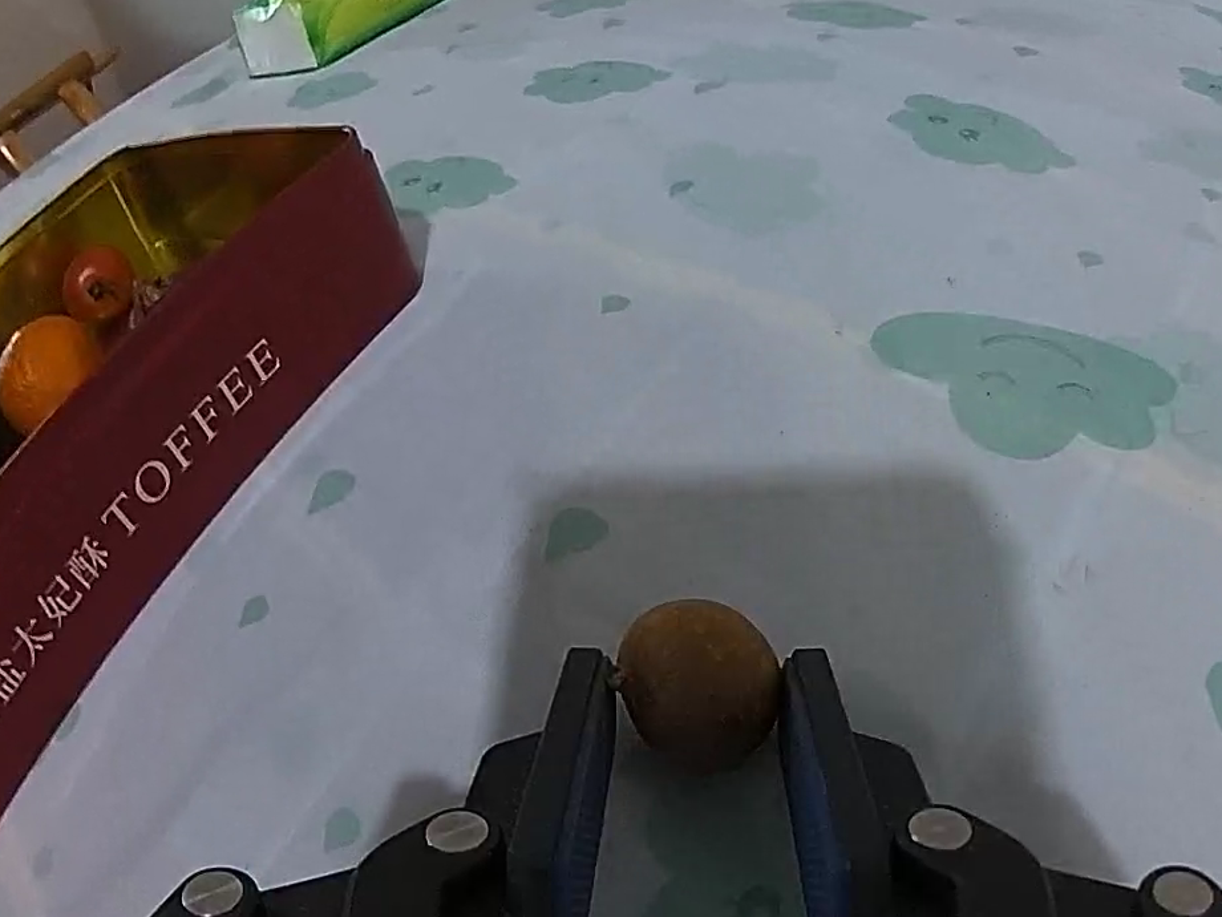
Question: Quick check: width of the small brown round fruit at column 696, row 665? (in millimetres) Just the number.
Answer: 23

Question: Identify the one closer to the camera: the red tomato or the small brown round fruit at column 696, row 665.
Answer: small brown round fruit

